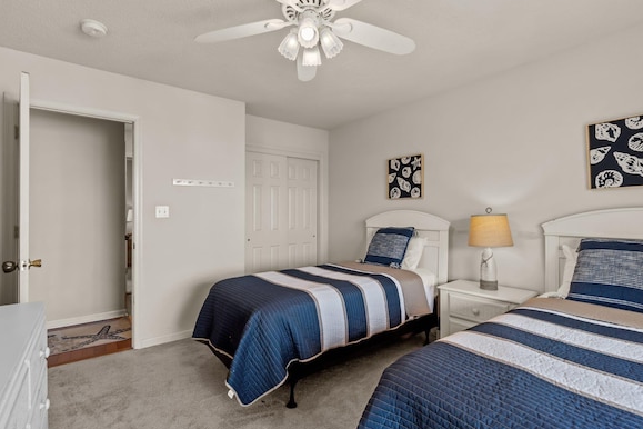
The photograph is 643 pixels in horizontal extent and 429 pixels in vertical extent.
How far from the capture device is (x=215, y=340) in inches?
92.6

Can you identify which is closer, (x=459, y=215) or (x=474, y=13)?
(x=474, y=13)

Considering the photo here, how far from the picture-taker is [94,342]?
3.10 metres

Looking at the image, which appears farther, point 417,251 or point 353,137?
point 353,137

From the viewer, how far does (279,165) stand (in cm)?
440

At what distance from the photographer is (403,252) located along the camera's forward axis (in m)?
3.25

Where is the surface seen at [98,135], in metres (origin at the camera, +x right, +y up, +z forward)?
(-2.51, 0.89, 3.75)

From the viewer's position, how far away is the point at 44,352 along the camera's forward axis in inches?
58.9

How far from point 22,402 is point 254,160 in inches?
135

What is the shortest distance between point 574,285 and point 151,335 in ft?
10.9

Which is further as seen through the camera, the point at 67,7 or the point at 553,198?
the point at 553,198

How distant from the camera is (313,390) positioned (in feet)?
7.47

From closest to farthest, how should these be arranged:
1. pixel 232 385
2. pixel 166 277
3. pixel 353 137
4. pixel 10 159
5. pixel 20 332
pixel 20 332
pixel 232 385
pixel 10 159
pixel 166 277
pixel 353 137

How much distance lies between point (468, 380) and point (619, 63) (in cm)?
252

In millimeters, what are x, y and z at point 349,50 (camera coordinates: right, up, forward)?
(205, 1220, 2525)

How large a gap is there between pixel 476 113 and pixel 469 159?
412 millimetres

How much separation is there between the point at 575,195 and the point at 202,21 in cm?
285

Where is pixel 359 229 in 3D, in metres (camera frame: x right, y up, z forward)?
(0.48, -0.19, 4.31)

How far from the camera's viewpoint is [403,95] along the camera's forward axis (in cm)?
344

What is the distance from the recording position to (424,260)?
135 inches

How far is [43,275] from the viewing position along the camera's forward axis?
3.45 metres

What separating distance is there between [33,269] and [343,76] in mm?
3596

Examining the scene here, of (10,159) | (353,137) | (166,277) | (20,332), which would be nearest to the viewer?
(20,332)
